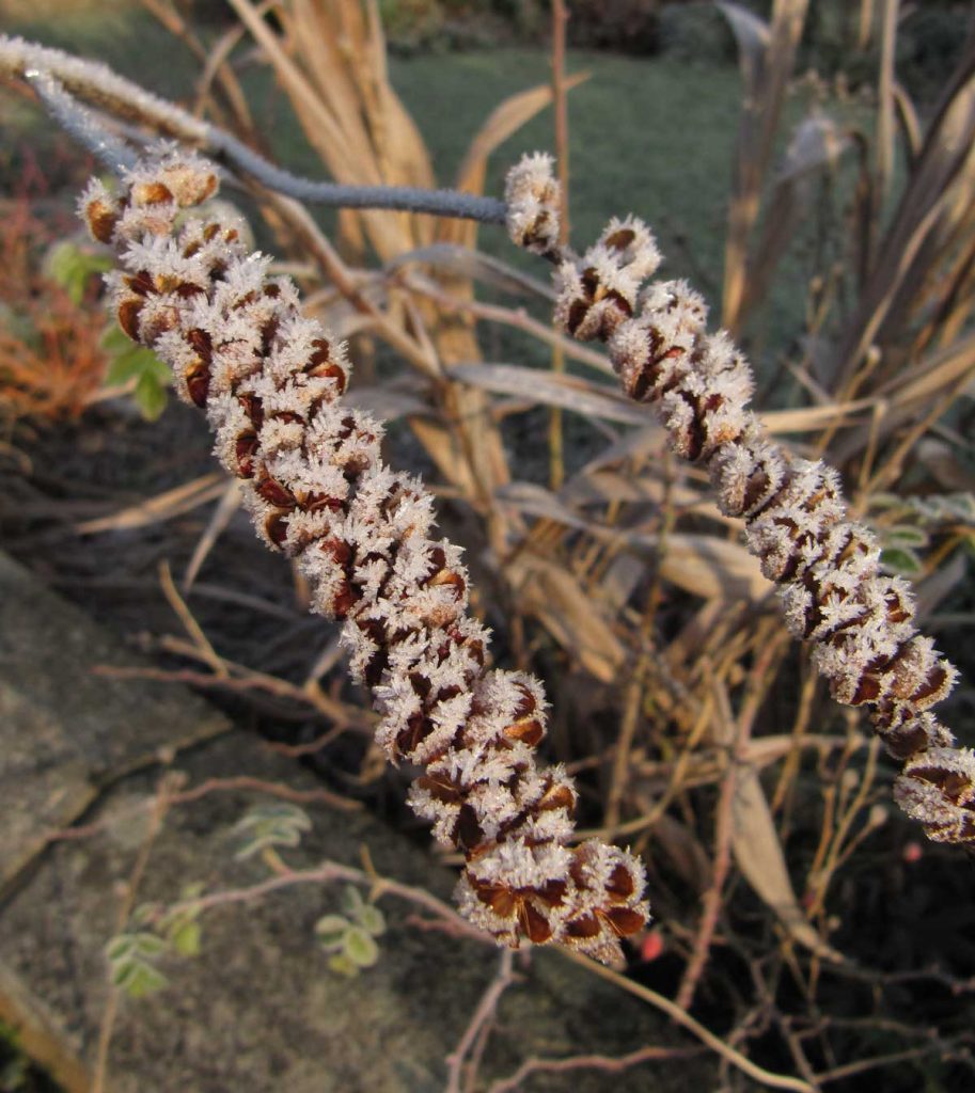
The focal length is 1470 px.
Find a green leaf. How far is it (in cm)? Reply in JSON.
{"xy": [271, 827], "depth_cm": 37.7}
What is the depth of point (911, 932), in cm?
40.1
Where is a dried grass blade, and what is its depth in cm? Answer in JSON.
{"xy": [769, 861], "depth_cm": 38.1}
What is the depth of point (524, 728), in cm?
20.3
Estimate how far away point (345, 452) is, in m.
0.209
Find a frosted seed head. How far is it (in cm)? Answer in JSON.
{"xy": [534, 203], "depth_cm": 23.0}
